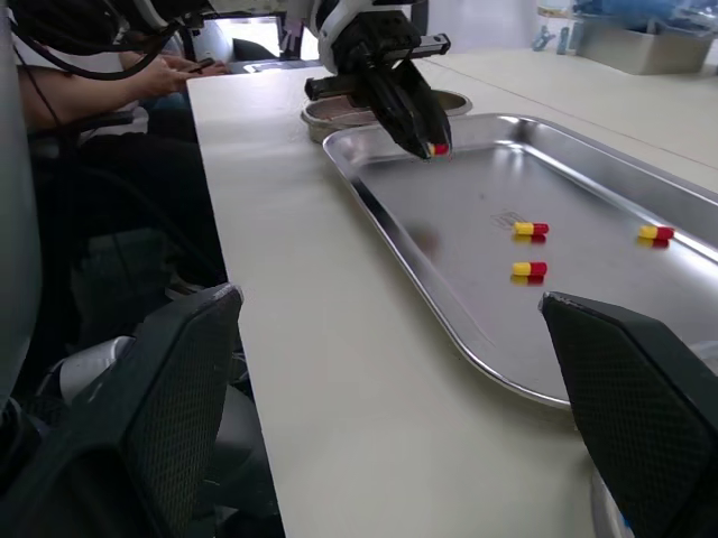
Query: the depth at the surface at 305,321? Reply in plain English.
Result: The depth is 9 inches.
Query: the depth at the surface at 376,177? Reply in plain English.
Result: The depth is 14 inches.
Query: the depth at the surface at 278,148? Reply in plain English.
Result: The depth is 17 inches.
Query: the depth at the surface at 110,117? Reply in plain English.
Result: The depth is 36 inches.
